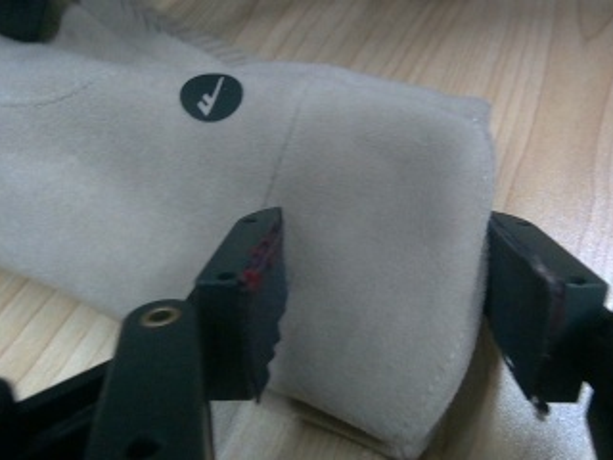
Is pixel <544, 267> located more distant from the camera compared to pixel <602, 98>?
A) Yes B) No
B

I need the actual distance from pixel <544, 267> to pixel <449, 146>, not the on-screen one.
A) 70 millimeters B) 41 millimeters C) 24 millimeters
B

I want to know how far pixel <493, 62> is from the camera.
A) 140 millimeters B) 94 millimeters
A

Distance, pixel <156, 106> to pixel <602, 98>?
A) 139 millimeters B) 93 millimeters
A

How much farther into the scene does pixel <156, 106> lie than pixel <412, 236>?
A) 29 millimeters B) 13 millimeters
A

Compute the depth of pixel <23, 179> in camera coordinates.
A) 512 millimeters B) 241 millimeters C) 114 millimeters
C

